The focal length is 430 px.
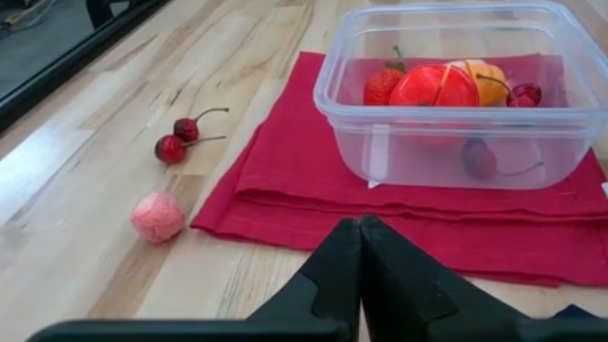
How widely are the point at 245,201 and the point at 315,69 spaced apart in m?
0.193

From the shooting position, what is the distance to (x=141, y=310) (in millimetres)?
240

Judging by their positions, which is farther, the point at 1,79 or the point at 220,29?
the point at 1,79

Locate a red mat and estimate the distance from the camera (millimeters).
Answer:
(284, 169), 311 millimeters

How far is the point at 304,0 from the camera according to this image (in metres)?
0.638

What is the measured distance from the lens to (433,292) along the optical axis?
6.7 centimetres

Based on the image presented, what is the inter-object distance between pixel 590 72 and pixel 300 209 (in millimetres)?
203

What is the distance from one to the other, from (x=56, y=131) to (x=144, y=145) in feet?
0.339

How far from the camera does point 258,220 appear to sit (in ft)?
0.921

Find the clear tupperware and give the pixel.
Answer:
(470, 15)

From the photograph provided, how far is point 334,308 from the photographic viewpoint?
62 millimetres

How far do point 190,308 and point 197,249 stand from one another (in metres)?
0.042

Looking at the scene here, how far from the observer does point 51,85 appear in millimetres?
475

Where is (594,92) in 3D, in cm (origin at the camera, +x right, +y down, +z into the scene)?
(17.7, -4.8, 25.4)

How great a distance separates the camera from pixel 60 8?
3.744m

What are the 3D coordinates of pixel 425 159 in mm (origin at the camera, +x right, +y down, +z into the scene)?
(75, -8, 266)

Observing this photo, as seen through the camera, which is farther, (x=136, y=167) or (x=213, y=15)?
(x=213, y=15)

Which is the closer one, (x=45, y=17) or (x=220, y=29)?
(x=220, y=29)

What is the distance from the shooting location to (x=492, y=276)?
233mm
